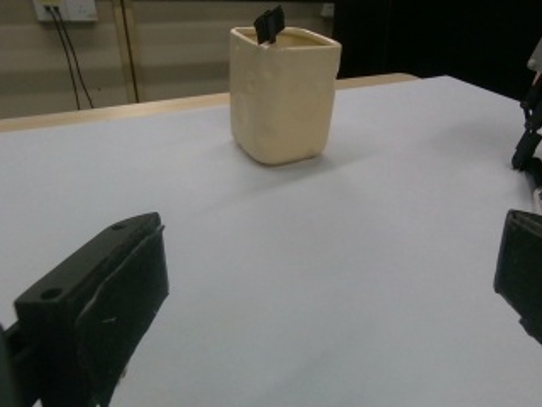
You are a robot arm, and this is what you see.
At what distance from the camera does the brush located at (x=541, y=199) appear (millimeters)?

315 millimeters

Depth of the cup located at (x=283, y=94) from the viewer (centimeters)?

30.5 centimeters

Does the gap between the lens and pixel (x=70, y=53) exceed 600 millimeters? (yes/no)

yes

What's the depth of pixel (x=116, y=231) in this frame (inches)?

3.4 inches

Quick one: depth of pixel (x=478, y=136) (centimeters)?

44.6 centimeters

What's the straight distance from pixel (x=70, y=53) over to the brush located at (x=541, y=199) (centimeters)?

140.7 centimeters

